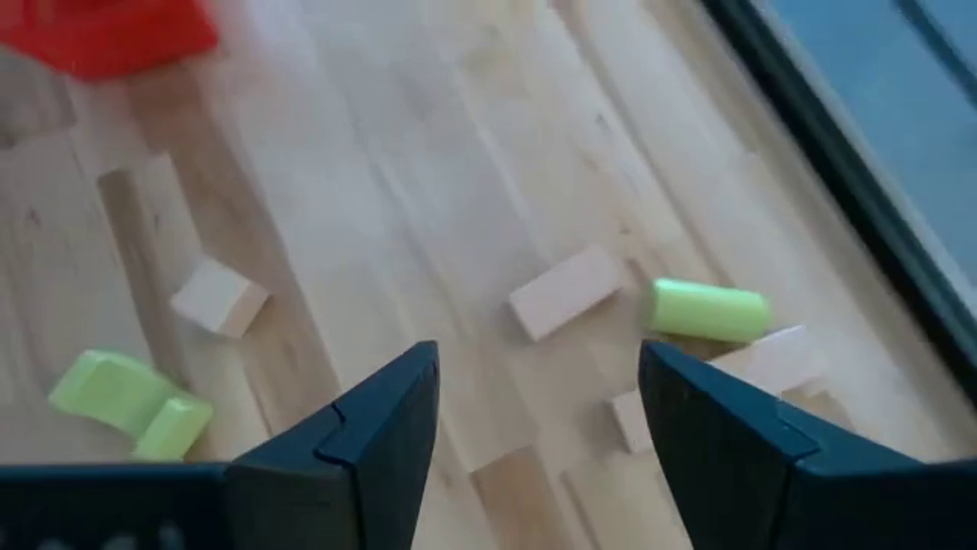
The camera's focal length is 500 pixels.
how wide the green cylinder is?
Approximately 29 mm.
Say the depth of the tan block.
Approximately 275 mm.
Find the depth of the green cylinder.
Approximately 265 mm.
